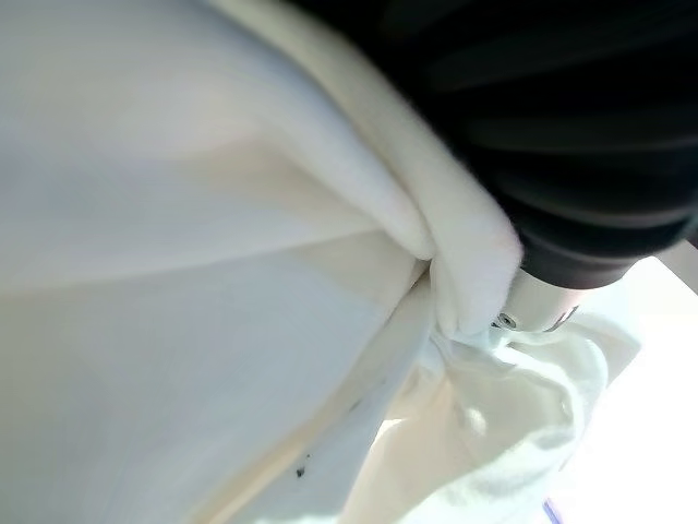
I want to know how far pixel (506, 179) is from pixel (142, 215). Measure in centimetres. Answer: Pixel (506, 179) and pixel (142, 215) are 10.8cm apart.
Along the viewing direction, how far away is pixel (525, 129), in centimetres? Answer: The camera is separated from pixel (525, 129) by 5.4cm.
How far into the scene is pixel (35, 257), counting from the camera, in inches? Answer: The depth of pixel (35, 257) is 3.8in.
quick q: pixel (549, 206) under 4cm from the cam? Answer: no
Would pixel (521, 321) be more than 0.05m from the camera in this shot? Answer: yes
